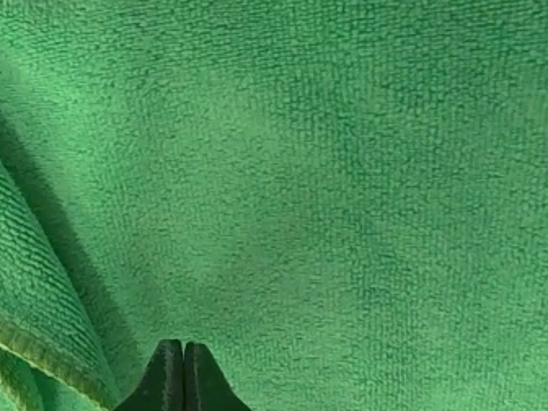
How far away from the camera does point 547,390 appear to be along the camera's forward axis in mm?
153

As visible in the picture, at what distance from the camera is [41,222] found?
141mm

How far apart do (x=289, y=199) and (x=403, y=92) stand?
3.0cm

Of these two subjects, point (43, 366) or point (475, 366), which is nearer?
point (43, 366)

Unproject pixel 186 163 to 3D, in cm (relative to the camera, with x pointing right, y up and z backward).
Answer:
(-1.8, 0.9, -13.4)

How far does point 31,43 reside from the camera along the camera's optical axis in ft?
0.401

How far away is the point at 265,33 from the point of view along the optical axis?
12.1 cm

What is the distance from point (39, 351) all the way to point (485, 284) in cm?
9.6

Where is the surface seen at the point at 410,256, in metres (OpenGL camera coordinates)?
(0.028, -0.011, -0.140)

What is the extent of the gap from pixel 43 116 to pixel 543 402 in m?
0.131

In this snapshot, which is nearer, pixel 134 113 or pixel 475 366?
pixel 134 113

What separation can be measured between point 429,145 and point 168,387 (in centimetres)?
6.7

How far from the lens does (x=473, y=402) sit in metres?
0.156

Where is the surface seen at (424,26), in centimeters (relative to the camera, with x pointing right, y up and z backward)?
(2.6, 3.1, -12.0)

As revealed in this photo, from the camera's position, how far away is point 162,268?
5.71 inches

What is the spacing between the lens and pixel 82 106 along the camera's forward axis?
0.416 ft

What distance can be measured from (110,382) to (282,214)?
0.055m

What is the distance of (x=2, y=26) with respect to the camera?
12.2cm

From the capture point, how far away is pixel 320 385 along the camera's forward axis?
15.7 centimetres

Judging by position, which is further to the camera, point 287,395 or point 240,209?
point 287,395
